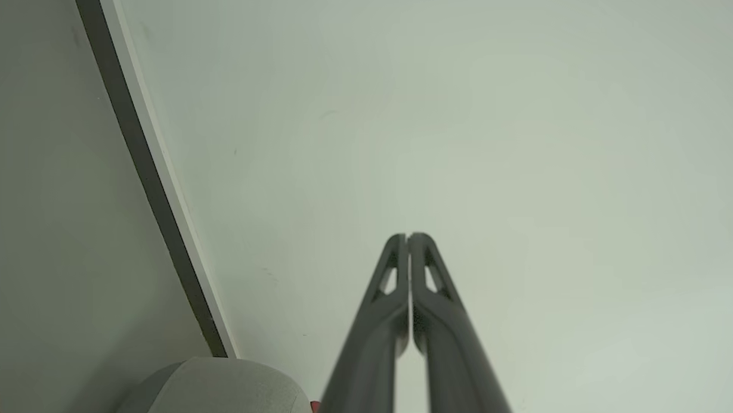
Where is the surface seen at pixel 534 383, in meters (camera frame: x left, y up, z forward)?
(-0.448, -0.472, 0.924)

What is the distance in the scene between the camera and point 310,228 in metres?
0.756

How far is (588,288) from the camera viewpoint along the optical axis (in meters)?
0.760

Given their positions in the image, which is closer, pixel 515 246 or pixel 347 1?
pixel 347 1

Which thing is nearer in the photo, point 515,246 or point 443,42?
point 443,42

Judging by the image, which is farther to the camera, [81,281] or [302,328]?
[302,328]

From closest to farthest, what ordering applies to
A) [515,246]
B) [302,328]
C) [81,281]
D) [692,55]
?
[692,55] < [81,281] < [515,246] < [302,328]

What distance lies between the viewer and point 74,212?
23.59 inches

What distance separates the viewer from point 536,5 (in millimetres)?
521

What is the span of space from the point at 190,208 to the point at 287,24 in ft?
1.343

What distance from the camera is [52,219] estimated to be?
0.562 metres

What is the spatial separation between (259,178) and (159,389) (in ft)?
1.344

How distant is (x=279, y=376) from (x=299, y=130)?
0.459 m

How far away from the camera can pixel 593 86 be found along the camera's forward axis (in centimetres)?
56.4

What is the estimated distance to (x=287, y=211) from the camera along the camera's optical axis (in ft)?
2.434

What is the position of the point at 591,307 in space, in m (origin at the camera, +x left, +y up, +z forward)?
(-0.513, -0.231, 0.784)

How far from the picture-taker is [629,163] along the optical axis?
2.021 ft

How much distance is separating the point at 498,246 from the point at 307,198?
397 millimetres

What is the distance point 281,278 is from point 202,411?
295 millimetres

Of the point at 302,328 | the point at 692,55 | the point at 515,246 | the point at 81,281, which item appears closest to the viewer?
the point at 692,55

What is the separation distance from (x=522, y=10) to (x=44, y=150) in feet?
2.367

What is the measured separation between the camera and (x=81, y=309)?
1.999 feet

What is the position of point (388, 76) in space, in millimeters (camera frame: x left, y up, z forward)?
(-36, 211, 596)
